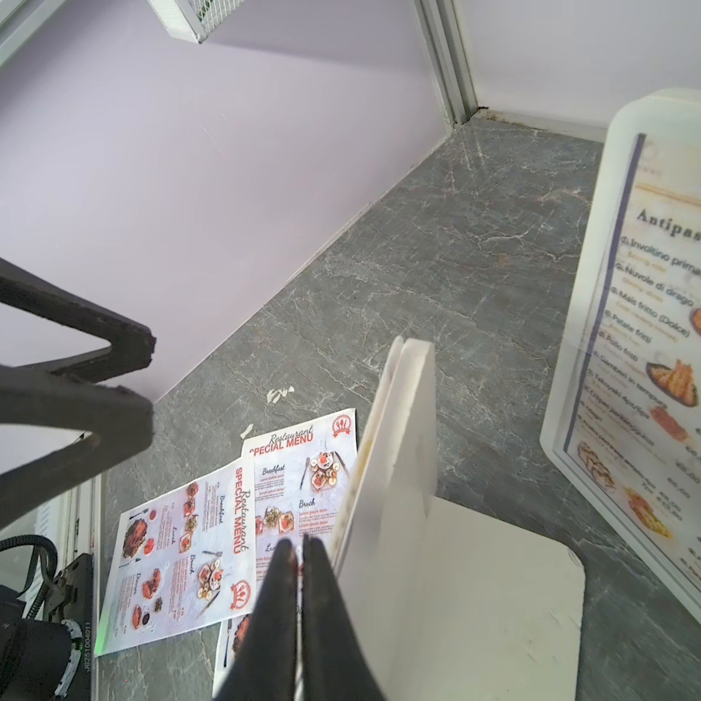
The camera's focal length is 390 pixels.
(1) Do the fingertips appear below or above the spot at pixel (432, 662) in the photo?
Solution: Above
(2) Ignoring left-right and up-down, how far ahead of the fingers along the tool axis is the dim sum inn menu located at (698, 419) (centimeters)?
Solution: 6.5 cm
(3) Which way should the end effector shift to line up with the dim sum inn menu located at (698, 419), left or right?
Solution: Right
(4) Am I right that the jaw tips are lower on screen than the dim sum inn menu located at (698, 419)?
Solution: Yes
